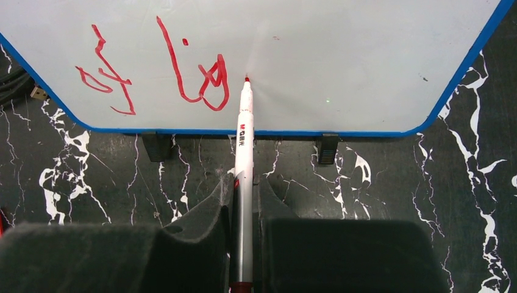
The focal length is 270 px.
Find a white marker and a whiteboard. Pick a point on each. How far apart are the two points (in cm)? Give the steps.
White marker: at (246, 128), depth ~ 15.4 cm
Whiteboard: at (366, 61), depth ~ 16.3 cm
Offset across the image ~ 8.5 cm
Depth offset = 16.3 - 15.4 = 0.9 cm
Total distance = sqrt(offset across the image**2 + depth offset**2) = sqrt(8.5**2 + 0.9**2) = 8.5 cm
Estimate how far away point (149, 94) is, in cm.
19.9
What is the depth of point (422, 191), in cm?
23.2
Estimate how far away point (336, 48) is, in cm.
15.8
